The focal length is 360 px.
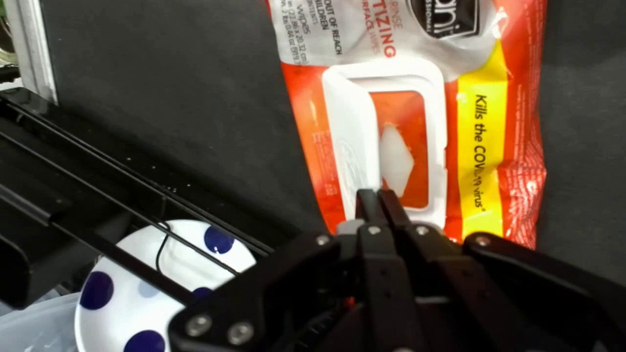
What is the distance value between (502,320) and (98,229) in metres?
0.278

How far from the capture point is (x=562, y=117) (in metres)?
0.209

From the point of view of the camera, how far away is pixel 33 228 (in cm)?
23.9

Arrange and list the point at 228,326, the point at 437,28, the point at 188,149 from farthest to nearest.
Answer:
1. the point at 188,149
2. the point at 437,28
3. the point at 228,326

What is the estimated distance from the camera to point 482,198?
18.9cm

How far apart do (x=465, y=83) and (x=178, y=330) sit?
156mm

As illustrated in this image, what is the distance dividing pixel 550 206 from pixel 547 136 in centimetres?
5.0

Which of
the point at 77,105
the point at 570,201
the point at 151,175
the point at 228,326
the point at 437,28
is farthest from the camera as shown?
the point at 77,105

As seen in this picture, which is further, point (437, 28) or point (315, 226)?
point (315, 226)

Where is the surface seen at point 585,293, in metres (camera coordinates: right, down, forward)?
(0.071, 0.031, 0.095)

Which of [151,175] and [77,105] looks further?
[77,105]

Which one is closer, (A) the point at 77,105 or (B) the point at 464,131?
(B) the point at 464,131

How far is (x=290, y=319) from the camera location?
0.106 metres

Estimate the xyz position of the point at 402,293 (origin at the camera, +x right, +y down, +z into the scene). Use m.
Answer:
(0.022, 0.029, 0.088)

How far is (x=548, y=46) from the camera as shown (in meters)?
0.195

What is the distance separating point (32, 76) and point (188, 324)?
1.292 ft

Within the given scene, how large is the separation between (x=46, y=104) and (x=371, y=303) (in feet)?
1.218

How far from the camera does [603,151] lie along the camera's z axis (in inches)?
8.25

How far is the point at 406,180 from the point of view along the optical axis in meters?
0.192

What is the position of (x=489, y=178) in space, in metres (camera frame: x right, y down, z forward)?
(0.091, 0.001, 0.185)

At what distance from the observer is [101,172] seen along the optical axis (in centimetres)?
30.8

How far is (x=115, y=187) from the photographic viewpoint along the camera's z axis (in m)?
0.291

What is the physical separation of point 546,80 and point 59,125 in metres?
0.372
